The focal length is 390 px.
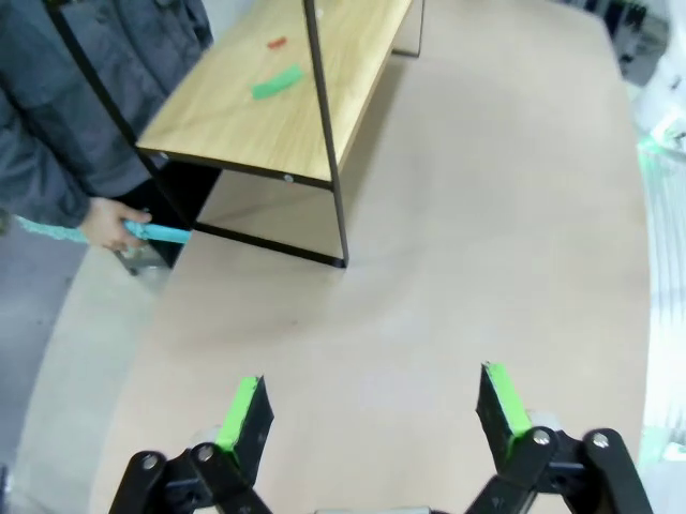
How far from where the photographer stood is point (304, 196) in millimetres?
478

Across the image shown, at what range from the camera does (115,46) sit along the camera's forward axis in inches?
15.99

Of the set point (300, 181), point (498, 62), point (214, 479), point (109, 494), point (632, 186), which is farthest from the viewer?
point (498, 62)

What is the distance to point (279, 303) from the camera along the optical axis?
0.42 meters

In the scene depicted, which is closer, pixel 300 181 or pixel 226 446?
pixel 226 446

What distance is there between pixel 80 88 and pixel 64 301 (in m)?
1.39

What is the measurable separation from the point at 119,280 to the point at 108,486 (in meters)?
1.26

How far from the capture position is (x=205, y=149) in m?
0.31

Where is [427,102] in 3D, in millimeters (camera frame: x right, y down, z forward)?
(119, -239, 535)

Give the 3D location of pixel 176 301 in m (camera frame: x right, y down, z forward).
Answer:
(-0.201, 0.045, 0.430)

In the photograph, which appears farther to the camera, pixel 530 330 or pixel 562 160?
pixel 562 160

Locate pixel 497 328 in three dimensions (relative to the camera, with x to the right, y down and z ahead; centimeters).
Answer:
(16.3, 7.0, 39.6)

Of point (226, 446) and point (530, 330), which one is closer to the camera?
point (226, 446)

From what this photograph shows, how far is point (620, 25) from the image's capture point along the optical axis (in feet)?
4.39

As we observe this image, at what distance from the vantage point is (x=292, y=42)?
0.37 meters

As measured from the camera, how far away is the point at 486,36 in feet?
2.00

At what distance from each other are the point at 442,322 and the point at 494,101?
14.20 inches

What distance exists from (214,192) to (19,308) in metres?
1.72

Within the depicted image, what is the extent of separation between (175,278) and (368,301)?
0.766ft

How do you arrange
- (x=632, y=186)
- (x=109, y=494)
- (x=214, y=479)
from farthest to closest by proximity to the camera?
(x=632, y=186), (x=109, y=494), (x=214, y=479)

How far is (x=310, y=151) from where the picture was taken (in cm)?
30.2

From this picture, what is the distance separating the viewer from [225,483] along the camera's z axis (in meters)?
0.08

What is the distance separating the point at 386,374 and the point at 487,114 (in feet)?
1.30
